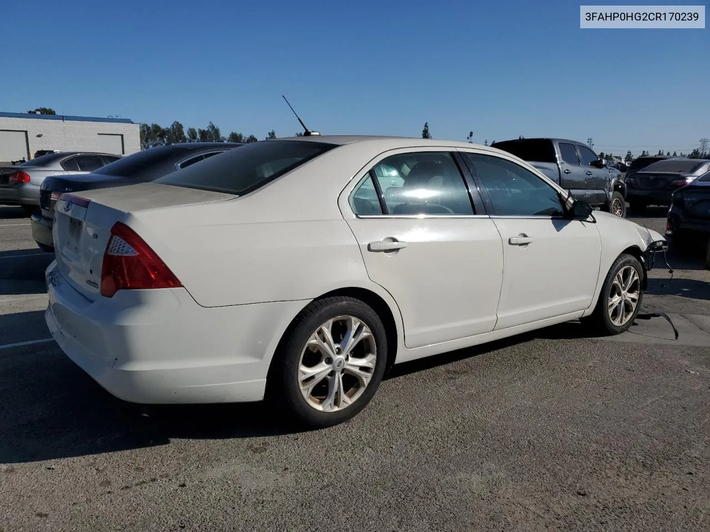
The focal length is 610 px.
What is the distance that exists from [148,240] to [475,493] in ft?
6.33

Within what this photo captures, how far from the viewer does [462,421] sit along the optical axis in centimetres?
360

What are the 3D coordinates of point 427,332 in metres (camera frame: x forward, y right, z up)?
(3.87, 0.46, -0.42)

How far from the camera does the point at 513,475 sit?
9.90 ft

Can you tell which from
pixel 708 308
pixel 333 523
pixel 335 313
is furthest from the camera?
pixel 708 308

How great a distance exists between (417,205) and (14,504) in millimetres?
2659

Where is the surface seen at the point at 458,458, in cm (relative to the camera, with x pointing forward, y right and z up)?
(317, 53, -99)

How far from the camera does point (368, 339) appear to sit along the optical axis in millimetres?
3537

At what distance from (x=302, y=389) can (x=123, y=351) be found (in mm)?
940

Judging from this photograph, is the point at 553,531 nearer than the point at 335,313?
Yes

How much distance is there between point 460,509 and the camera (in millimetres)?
2730

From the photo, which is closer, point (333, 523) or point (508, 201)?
point (333, 523)

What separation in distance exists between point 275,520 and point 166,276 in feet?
3.94

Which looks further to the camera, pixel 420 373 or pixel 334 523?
pixel 420 373

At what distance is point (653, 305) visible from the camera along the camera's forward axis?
6801 mm

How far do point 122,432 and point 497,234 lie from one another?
2.63m

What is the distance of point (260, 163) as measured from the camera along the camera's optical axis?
153 inches

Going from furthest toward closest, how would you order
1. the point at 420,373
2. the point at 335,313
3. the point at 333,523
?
the point at 420,373
the point at 335,313
the point at 333,523

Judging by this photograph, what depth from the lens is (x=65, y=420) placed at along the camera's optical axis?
11.3 ft

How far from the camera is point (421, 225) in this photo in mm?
3787

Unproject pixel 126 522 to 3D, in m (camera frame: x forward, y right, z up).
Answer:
(2.55, -0.95, -1.07)

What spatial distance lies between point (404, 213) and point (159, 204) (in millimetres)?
1459

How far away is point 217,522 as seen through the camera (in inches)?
102
